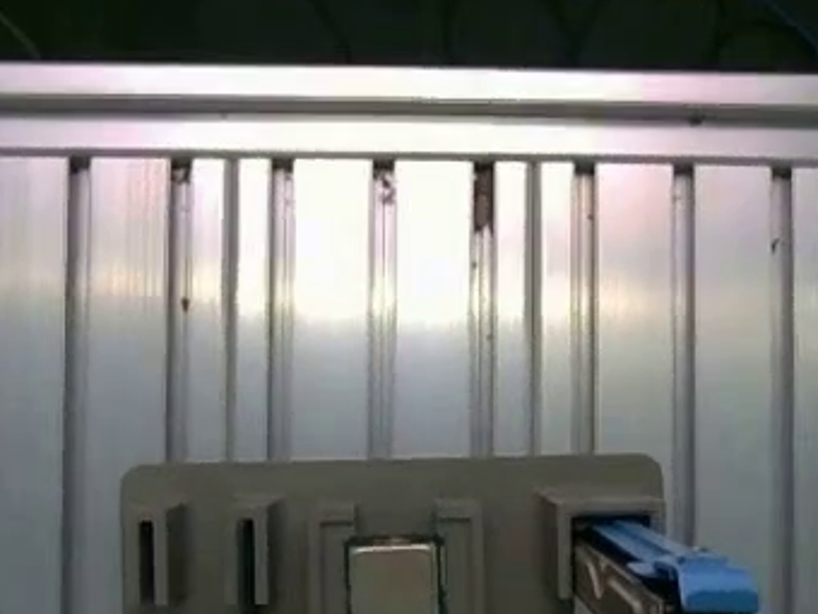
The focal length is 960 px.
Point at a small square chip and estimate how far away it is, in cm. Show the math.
Position in the image: (393, 583)
Edges: (347, 586), (439, 586)
Size in pixels = 439 − 347 = 92 px
True size ≈ 3.4 cm
Distance = focal length × true size / size in pixels = 960 × 3.4 / 92 = 35.5 cm
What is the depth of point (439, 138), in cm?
37.9
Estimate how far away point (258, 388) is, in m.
0.374
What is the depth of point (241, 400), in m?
0.373
